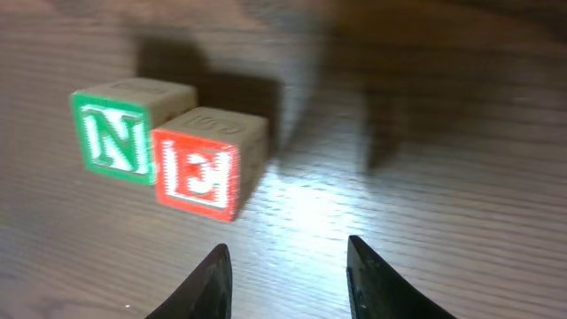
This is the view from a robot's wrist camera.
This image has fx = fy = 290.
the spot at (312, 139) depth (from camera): 11.1 centimetres
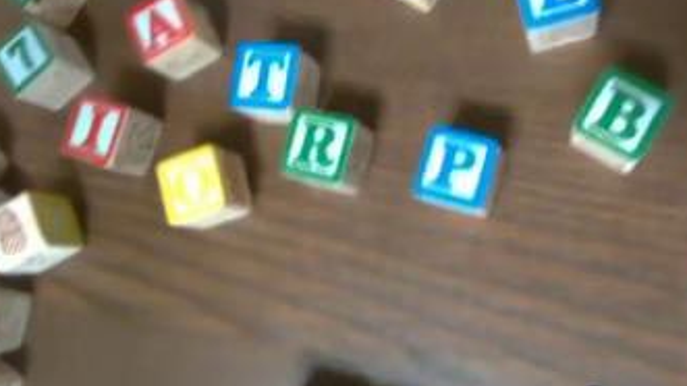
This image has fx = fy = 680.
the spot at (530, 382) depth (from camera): 28.5 centimetres
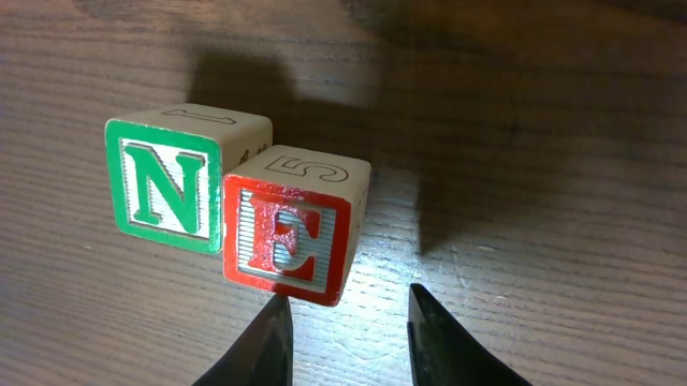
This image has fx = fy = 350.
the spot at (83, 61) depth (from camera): 10.9 centimetres
